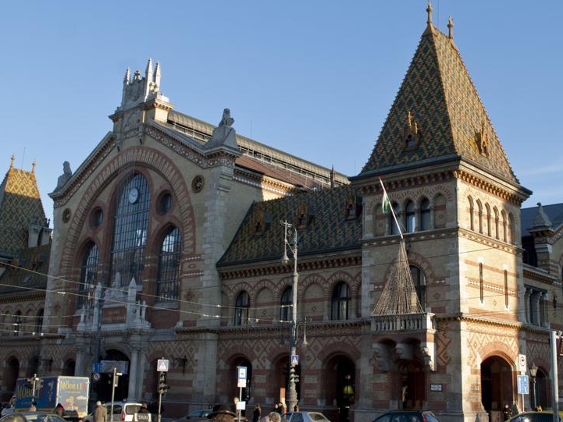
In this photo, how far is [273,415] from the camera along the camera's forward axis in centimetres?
1037

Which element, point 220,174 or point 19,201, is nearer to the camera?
point 220,174

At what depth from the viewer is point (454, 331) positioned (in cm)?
3354

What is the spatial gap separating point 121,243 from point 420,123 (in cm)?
2528

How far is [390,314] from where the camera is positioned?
34792mm

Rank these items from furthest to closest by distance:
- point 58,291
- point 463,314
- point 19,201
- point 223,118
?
point 19,201, point 58,291, point 223,118, point 463,314

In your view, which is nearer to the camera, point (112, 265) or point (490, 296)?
point (490, 296)

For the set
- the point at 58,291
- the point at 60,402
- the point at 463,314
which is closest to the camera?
the point at 463,314

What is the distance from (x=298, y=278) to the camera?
42713 millimetres

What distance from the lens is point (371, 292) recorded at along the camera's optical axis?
37.1 m

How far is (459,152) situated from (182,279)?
20.7 m

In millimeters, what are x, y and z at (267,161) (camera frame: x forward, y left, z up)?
(62092, 1136, 4144)

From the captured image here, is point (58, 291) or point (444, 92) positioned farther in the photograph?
point (58, 291)

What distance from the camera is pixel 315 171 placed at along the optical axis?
67607 millimetres

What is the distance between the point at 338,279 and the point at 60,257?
27.0 metres

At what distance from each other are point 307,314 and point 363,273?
5.28 m

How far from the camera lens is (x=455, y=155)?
114ft

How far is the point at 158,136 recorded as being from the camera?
5180cm

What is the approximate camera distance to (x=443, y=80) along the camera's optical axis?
1501 inches

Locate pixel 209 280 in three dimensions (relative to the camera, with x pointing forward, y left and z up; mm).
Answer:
(46437, 4369, -4257)

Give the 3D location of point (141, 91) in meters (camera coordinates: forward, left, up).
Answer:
(54.22, 9.94, 8.55)

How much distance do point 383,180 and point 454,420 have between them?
12.1 meters

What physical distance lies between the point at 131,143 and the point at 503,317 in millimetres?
29508
